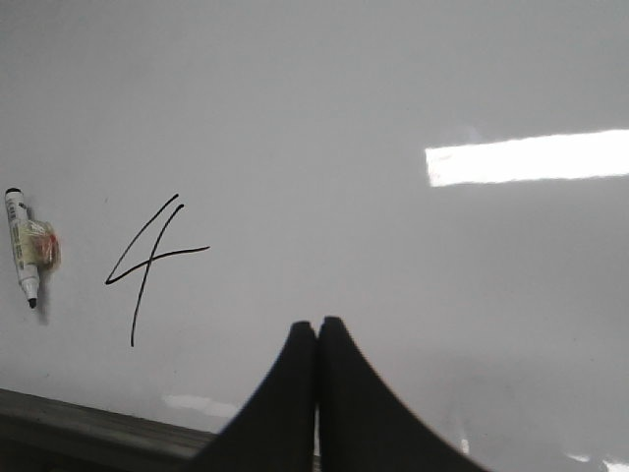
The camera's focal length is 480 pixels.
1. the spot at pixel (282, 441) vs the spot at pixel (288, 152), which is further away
The spot at pixel (288, 152) sits farther back.
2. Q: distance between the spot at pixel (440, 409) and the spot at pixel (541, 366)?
6.0cm or so.
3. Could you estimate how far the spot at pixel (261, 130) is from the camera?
The depth is 40.4cm.
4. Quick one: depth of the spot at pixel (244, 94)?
About 42.8cm.
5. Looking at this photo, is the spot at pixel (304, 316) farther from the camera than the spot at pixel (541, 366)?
Yes
